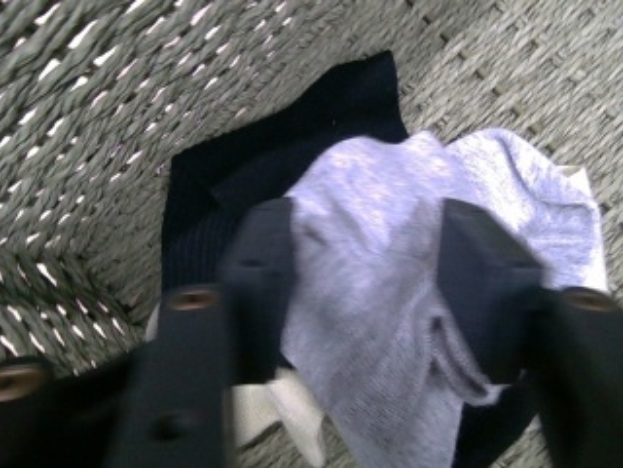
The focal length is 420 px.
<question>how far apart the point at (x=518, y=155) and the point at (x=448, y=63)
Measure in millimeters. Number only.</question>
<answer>51</answer>
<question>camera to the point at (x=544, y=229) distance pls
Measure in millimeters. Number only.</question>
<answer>147</answer>
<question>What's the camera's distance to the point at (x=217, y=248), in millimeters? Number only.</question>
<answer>159</answer>
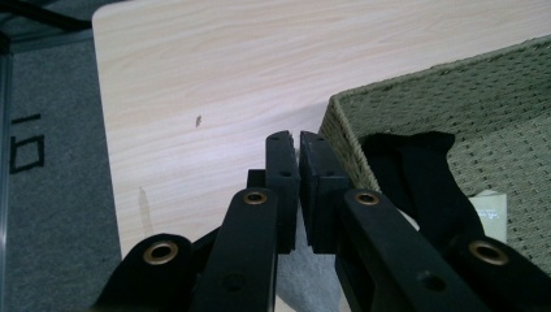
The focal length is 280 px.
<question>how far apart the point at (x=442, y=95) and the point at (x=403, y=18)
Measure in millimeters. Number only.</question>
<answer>183</answer>
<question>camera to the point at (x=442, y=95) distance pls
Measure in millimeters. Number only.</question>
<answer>300</answer>
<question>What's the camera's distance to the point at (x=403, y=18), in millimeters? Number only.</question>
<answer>417</answer>
